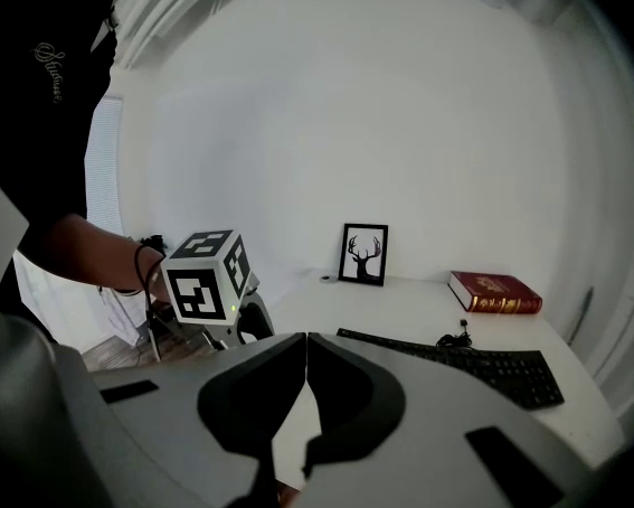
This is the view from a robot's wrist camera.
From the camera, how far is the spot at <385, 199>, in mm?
522 mm
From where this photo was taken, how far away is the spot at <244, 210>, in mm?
739 mm
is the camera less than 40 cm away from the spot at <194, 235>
yes
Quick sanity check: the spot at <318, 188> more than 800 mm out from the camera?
no
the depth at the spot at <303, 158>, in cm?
57.5 cm
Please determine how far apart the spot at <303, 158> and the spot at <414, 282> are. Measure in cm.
59.3 cm
